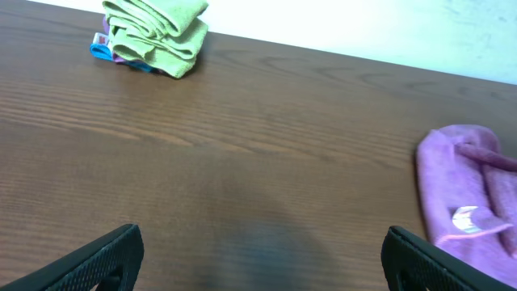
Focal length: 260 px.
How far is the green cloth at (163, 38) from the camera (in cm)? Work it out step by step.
True size ≈ 13.8 cm
Edge pixels: (110, 38), (203, 38)
Apparent size = 203 − 110 = 93 px
Distance = focal length × true size / apparent size = 260 × 13.8 / 93 = 38.6 cm
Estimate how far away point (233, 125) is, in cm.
35.6
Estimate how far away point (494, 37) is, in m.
0.60
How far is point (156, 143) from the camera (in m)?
0.31
